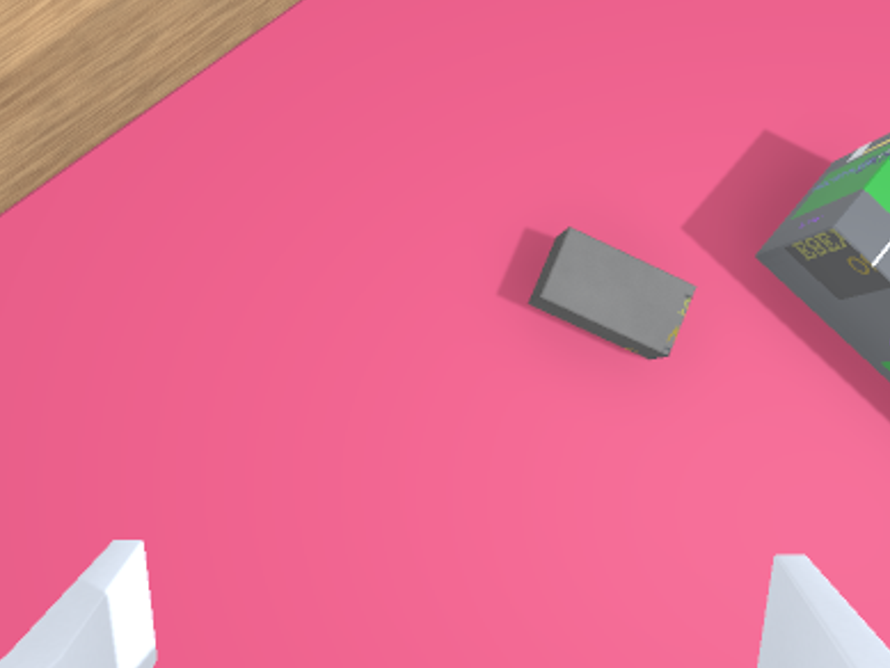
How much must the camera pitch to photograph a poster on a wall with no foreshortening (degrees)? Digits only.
80
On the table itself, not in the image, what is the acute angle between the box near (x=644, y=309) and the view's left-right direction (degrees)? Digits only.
23
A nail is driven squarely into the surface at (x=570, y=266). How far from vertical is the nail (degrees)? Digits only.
1
